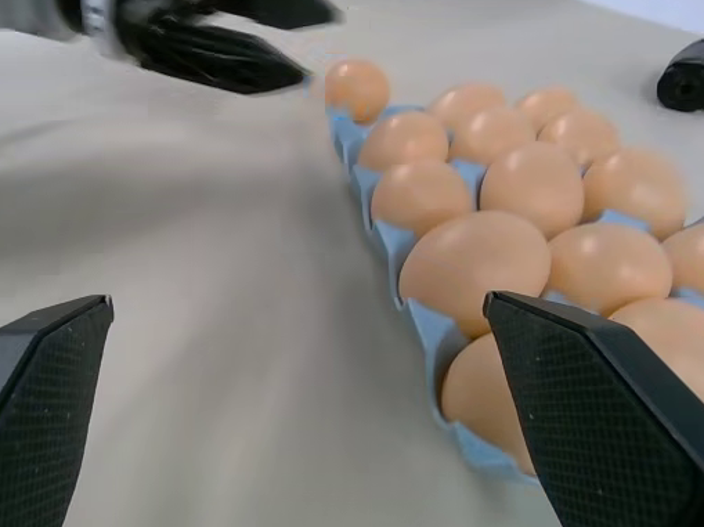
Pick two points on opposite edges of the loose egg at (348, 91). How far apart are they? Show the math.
Actual size ≈ 4.3 cm
Edges: (325, 91), (389, 91)
Apparent size = 389 - 325 = 64 px
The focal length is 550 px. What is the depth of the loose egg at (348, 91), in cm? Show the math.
Distance from the camera = focal length * actual size / apparent size = 550 * 4.3 / 64 = 37.0 cm
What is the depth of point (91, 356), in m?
0.091
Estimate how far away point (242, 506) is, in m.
0.153
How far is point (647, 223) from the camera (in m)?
0.224
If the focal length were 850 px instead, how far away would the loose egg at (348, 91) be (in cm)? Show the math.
Distance from the camera = focal length * actual size / apparent size = 850 * 4.3 / 64 = 57.1 cm
